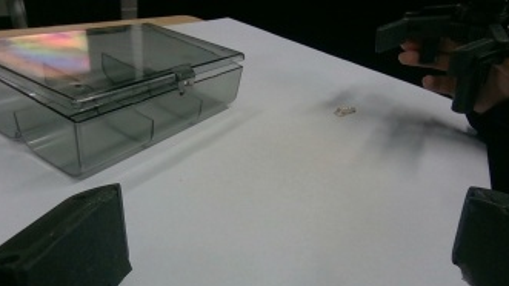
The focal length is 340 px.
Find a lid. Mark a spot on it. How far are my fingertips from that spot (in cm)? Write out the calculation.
Where the fingertips would meet: at (287, 190), depth ≈ 11.2 cm
Lid: at (74, 65), depth ≈ 23.1 cm
Ahead = object depth − fingertip depth = 23.1 − 11.2 = 11.9 cm
Right of the fingertips ≈ -13.8 cm
Down from the fingertips ≈ -8.5 cm
Total distance = √(ahead² + right² + down²) = √(11.9² + (-13.8)² + (-8.5)²) = 20.1 cm
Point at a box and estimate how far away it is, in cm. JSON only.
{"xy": [89, 93], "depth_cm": 19.5}
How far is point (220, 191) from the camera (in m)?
0.24
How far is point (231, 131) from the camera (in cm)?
30.9
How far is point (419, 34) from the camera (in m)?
0.36
